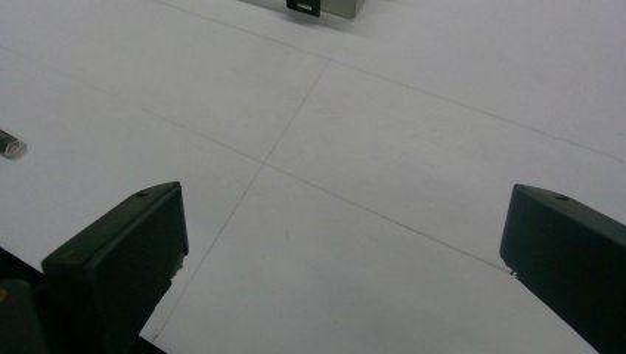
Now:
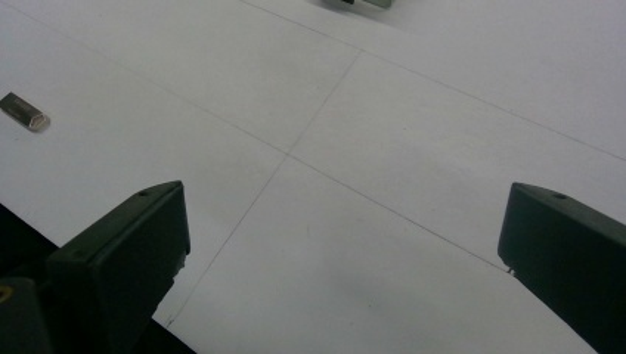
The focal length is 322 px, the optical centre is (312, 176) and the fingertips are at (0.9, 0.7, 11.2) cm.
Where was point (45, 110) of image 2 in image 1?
[21, 136]
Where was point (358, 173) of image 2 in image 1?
[334, 176]
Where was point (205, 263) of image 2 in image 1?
[189, 274]
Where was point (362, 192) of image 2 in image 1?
[339, 195]
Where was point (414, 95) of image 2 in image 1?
[384, 99]
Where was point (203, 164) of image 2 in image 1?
[181, 178]
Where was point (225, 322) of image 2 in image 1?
[211, 331]
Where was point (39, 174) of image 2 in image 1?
[16, 200]
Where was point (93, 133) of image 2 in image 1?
[71, 156]
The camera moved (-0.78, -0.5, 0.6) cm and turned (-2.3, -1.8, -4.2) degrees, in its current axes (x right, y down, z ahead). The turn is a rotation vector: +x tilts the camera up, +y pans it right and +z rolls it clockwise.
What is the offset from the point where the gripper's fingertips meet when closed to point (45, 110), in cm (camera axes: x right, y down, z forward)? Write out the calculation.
Match in image 1: (21, 136)
Lens distortion: small
Corrected for the turn = (21, 136) rotated by (2.3, 1.8, 4.2) degrees = (41, 104)
Shift in y = 104 − 110 = -6 px, too small to triangulate
Depth by eye ≈ 20.8 cm
Right of the camera ≈ -17.4 cm
Down from the camera ≈ -4.4 cm
Offset = (right, down, depth) − fingertips = (-17.4, -4.4, 20.8) − (0.9, 0.7, 11.2) = (-18.3, -5.1, 9.6) cm
Would closing now pinch that exact spot? no
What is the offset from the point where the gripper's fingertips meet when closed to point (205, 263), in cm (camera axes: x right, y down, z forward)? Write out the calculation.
Match in image 1: (189, 274)
Lens distortion: small
Corrected for the turn = (189, 274) rotated by (2.3, 1.8, 4.2) degrees = (195, 250)
Shift in y = 250 − 263 = -13 px
Pixels from centre = 250 − 176 = 74 px
Depth = (focal length × move down − pixels from centre × move ahead) ÷ shift = (322 × (-0.5) − 74 × 0.6) ÷ (-13) = (-161 − 44.4) ÷ (-13) = -205.4 ÷ (-13) = 15.8 cm
Right of the camera = (x − centre x) × depth ÷ focal length = (205 − 312) × 15.8 ÷ 322 = -5.3 cm
Down from the camera = (y − centre y) × depth ÷ focal length = (263 − 176) × 15.8 ÷ 322 = 4.3 cm
Offset = (right, down, depth) − fingertips = (-5.3, 4.3, 15.8) − (0.9, 0.7, 11.2) = (-6.2, 3.6, 4.6) cm
Would closing now pinch that exact spot? no
